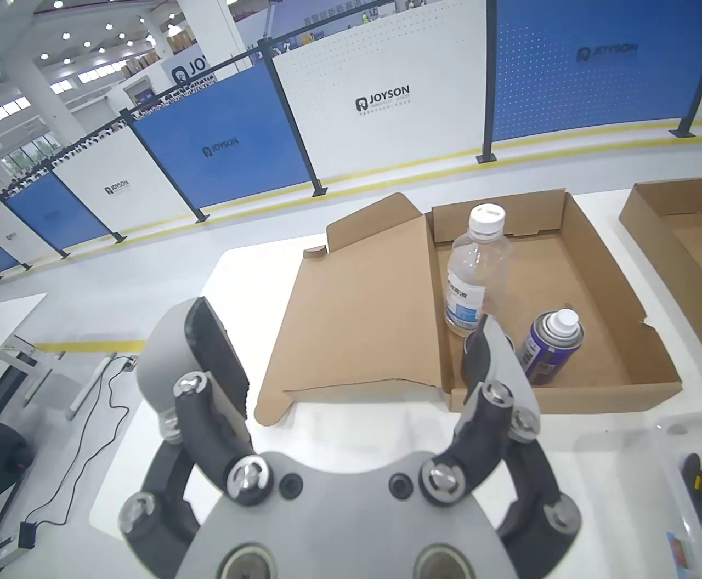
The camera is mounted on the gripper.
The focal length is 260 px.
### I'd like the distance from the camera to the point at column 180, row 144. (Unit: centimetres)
232.8 centimetres

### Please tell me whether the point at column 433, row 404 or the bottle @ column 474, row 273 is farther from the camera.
The point at column 433, row 404

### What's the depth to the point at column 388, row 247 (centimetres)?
45.0 centimetres

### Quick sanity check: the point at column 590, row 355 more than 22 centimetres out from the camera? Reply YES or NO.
YES

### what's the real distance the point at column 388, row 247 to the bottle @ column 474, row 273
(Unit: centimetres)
20.4 centimetres

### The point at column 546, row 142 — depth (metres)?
1.927 metres

